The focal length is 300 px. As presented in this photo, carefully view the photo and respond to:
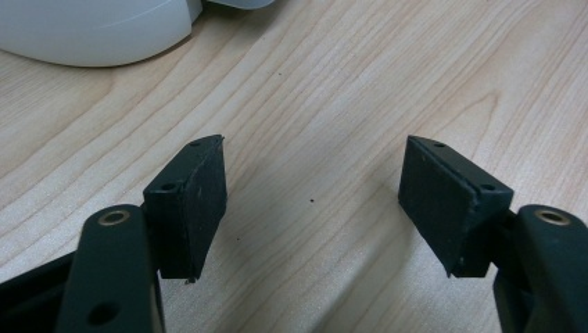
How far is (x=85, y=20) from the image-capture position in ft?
0.351

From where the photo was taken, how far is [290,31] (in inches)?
5.51

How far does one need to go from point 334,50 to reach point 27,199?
0.132 m

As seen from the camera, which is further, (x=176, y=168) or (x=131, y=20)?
(x=131, y=20)

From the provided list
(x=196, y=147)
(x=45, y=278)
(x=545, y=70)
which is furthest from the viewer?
(x=545, y=70)

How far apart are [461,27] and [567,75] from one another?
0.050 meters

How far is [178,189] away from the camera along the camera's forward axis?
0.213 feet

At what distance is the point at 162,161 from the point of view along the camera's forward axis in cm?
11.0

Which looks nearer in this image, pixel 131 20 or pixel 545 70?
pixel 131 20

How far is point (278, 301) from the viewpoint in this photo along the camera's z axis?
9.0cm

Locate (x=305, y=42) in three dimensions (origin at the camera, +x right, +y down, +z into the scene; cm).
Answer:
(0.6, -5.6, 13.7)

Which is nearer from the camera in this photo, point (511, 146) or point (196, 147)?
point (196, 147)

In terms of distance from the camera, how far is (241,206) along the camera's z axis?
0.103 meters

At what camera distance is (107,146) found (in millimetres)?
112

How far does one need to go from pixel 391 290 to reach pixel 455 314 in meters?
0.019

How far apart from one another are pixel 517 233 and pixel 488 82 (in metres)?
0.092

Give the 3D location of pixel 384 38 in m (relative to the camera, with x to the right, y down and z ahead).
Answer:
(0.043, -0.060, 0.139)

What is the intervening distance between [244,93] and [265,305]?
80 mm

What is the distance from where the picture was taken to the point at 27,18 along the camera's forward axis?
0.107 metres

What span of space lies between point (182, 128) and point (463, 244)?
0.100m

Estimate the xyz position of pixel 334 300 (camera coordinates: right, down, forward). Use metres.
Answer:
(0.013, 0.040, 0.090)

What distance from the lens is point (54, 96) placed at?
0.401 feet

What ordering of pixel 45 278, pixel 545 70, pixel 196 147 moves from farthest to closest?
pixel 545 70, pixel 196 147, pixel 45 278
